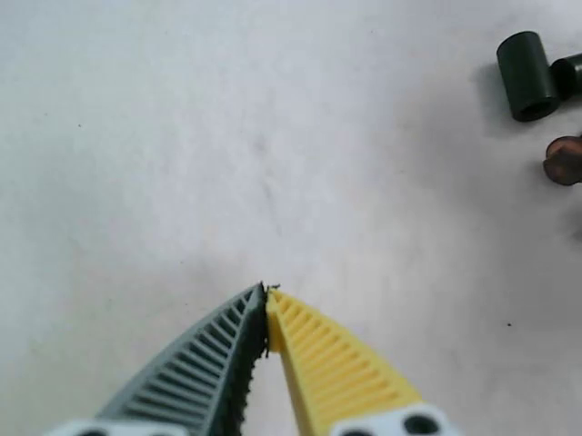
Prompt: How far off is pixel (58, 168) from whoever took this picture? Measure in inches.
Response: 8 in

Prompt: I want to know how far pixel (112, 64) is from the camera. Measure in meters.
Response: 0.21 m

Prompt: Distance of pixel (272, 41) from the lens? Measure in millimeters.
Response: 201 mm

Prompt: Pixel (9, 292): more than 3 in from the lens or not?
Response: yep

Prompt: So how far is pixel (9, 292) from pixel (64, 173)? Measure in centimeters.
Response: 6 cm

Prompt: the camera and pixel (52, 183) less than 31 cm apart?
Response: yep

